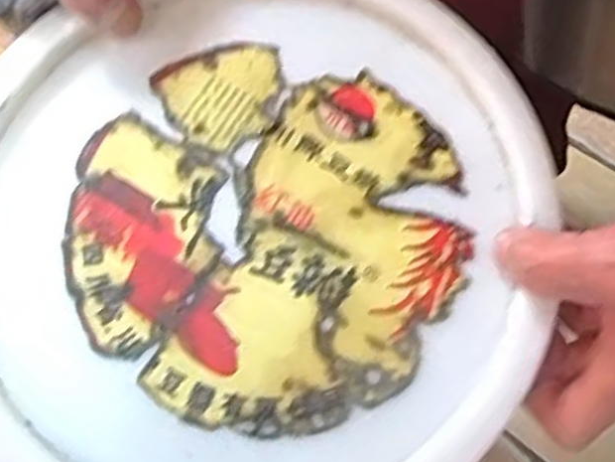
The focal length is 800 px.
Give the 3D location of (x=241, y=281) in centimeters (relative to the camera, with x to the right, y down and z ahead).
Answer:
(-2.4, 1.8, 31.5)

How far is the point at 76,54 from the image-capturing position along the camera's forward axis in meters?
0.339

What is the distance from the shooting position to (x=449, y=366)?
12.34 inches

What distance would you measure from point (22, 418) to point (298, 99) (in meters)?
0.156

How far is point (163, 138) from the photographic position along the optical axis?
33.1cm

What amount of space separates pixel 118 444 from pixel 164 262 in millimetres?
65

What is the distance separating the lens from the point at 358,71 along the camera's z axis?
340 mm

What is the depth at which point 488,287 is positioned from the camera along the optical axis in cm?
31.8

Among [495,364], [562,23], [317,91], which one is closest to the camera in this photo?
[495,364]

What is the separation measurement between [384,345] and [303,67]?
121 mm

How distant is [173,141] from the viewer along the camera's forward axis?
330 mm

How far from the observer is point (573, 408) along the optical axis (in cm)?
30.8

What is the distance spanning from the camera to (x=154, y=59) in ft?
1.115

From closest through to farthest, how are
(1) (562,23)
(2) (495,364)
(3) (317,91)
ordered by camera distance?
(2) (495,364) → (3) (317,91) → (1) (562,23)

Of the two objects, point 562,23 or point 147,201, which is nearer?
point 147,201

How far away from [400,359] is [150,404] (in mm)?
92

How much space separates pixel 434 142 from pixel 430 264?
5.3 cm

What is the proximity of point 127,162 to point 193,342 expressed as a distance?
0.252ft

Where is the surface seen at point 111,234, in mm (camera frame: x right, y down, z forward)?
(-74, 0, 320)

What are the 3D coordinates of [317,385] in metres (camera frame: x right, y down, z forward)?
(0.005, 0.056, 0.306)

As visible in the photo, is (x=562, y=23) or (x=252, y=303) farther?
(x=562, y=23)

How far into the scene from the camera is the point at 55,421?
0.985 feet
